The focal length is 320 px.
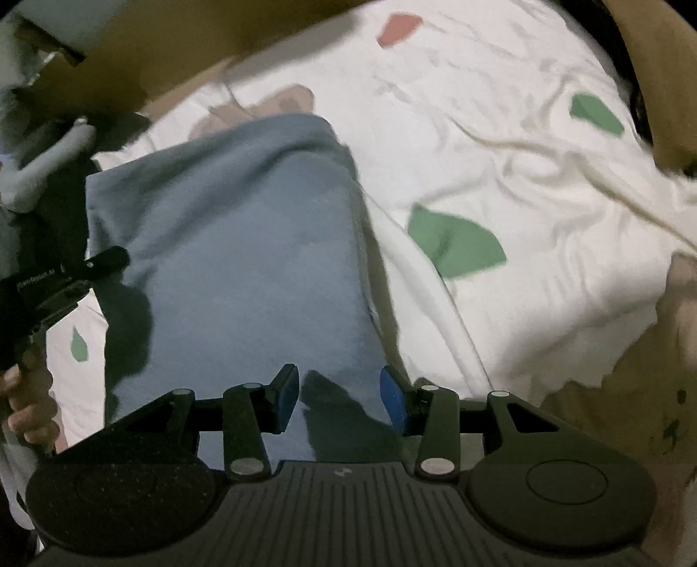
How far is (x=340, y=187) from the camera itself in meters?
0.209

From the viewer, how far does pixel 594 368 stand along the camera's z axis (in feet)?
0.530

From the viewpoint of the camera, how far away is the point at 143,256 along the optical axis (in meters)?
0.223

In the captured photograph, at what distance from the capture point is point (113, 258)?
0.215m

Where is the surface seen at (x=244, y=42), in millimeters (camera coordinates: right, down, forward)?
(-178, -435, 406)

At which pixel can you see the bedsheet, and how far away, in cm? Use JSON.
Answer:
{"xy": [545, 188], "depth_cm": 19.3}

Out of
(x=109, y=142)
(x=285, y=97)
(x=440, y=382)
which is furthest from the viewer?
(x=109, y=142)

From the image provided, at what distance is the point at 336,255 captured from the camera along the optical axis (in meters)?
0.195

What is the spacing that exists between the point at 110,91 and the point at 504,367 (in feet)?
2.673

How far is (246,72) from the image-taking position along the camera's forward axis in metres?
0.360

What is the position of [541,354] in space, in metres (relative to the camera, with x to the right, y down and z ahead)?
(0.122, 0.035, 0.179)

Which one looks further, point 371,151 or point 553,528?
point 371,151

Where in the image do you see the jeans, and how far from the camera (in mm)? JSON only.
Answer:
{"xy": [244, 244], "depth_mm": 204}

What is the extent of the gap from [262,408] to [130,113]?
0.714 metres

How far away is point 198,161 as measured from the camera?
21.8 cm

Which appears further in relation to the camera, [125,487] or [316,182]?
[316,182]

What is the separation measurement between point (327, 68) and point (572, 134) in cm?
26.4

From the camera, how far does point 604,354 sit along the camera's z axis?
0.161m

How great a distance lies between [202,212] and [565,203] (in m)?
0.261
